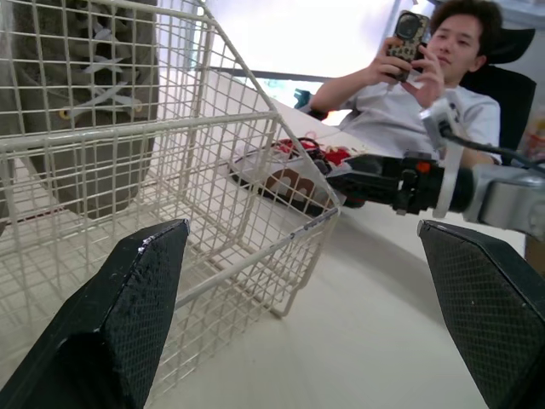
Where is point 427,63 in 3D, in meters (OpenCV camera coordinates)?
(0.374, -0.336, 0.814)

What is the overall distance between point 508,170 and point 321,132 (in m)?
0.439

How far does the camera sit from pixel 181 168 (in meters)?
0.299

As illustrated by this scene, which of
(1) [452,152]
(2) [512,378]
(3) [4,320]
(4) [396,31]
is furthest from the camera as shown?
(4) [396,31]

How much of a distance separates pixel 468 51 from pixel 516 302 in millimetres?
1174

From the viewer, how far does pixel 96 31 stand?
0.198m

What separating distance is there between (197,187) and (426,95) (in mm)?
748

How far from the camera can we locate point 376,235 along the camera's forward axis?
16.51 inches

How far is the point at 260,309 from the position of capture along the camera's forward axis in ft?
0.891

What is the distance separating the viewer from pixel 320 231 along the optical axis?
229 mm

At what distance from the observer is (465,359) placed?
0.257ft

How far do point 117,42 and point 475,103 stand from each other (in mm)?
1000

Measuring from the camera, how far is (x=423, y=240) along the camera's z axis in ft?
0.332

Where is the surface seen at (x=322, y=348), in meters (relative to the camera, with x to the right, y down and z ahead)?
(0.037, 0.114, 0.257)

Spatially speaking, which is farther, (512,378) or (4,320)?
(4,320)

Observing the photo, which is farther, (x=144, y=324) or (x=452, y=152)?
(x=452, y=152)

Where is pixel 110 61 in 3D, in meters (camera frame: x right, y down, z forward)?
(-0.105, -0.089, 0.213)

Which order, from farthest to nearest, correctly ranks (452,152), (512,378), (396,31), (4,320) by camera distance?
(396,31), (452,152), (4,320), (512,378)

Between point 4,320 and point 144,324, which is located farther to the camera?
point 4,320

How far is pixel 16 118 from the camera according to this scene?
0.196 metres

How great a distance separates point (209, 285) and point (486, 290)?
0.113 meters

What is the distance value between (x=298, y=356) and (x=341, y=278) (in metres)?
0.106

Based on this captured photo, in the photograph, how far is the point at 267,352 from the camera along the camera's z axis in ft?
0.790
